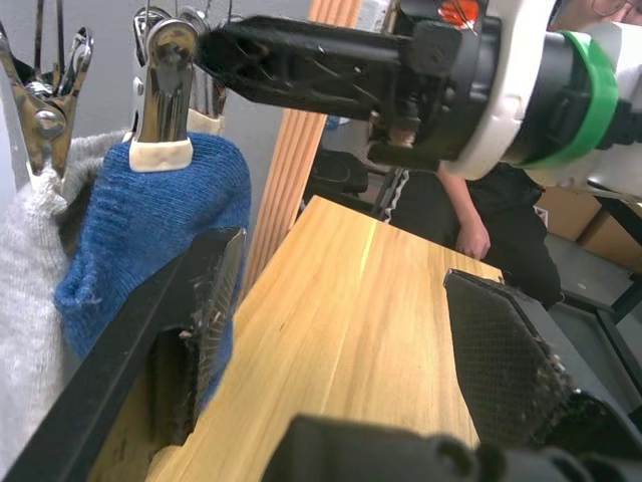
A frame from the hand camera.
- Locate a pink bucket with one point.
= no pink bucket in this image
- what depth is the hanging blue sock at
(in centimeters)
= 9.5
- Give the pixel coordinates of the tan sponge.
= no tan sponge in this image
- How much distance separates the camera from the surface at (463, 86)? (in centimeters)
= 11.1
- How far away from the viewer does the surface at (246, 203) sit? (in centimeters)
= 11.6
